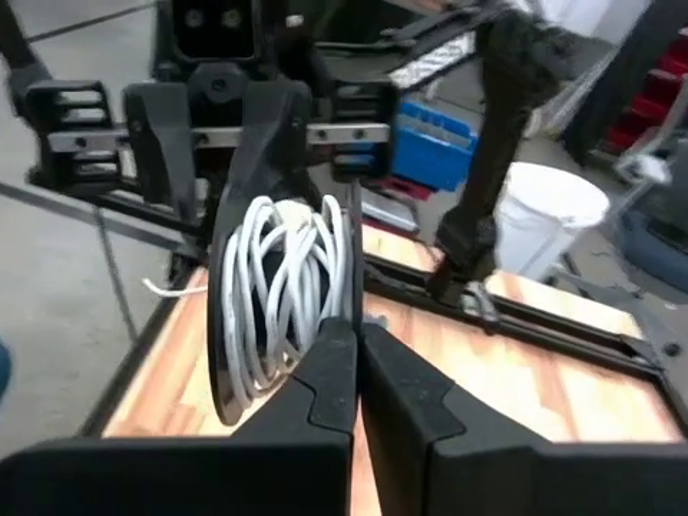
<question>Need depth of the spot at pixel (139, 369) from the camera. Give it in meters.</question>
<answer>0.477 m</answer>
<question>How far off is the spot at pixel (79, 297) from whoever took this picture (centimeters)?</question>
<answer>143.0 cm</answer>
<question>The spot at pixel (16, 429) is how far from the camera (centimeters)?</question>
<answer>106.5 cm</answer>
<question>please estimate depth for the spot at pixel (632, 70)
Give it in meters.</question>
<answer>3.887 m</answer>
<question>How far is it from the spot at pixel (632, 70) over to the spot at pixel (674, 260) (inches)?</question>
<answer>106.1 in</answer>
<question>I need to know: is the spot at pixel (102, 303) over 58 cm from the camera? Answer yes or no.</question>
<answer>Yes</answer>
